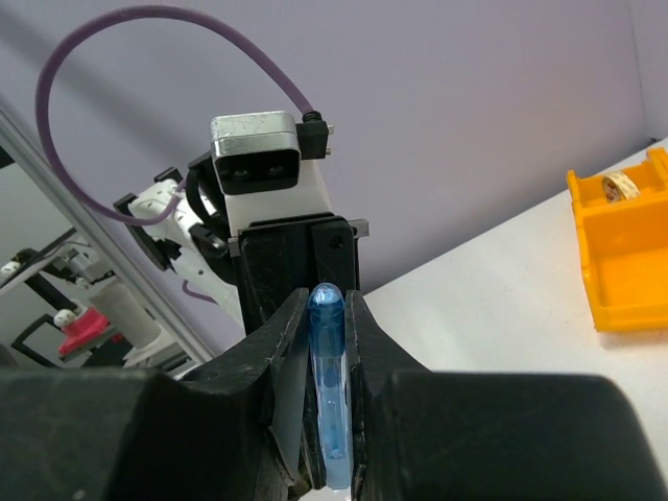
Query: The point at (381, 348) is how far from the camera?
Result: The point at (381, 348) sits about 9.1 cm away.
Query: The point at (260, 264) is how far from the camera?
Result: The point at (260, 264) sits about 21.1 cm away.
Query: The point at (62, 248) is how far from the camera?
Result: The point at (62, 248) sits about 83.5 cm away.
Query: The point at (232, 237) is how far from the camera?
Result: The point at (232, 237) sits about 23.2 cm away.
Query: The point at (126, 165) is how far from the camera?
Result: The point at (126, 165) sits about 67.3 cm away.
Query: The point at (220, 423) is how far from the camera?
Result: The point at (220, 423) sits about 4.9 cm away.
